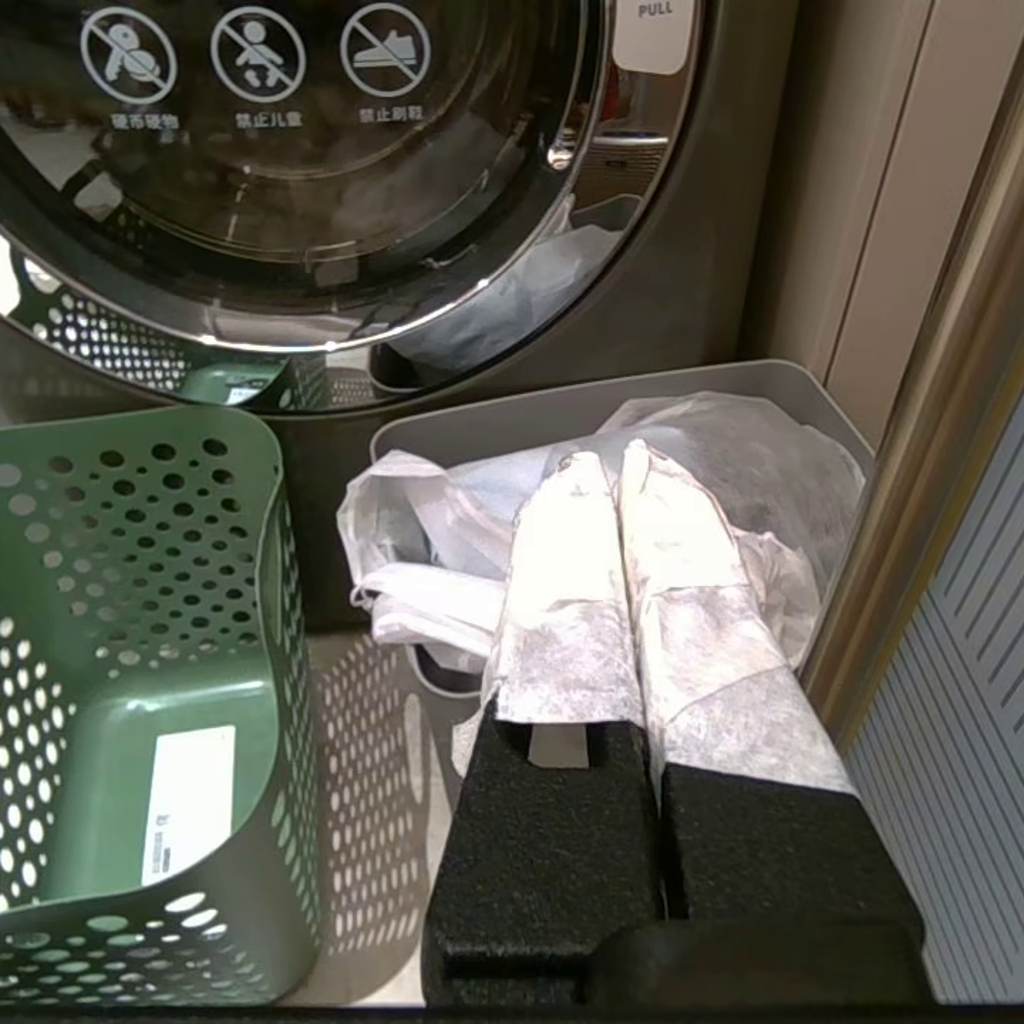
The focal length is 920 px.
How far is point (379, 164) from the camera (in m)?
0.593
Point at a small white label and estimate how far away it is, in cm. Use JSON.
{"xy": [189, 780], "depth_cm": 81.0}
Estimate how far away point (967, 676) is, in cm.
39.8
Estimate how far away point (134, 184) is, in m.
0.582
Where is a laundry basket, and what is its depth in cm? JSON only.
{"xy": [57, 744], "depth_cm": 79.6}
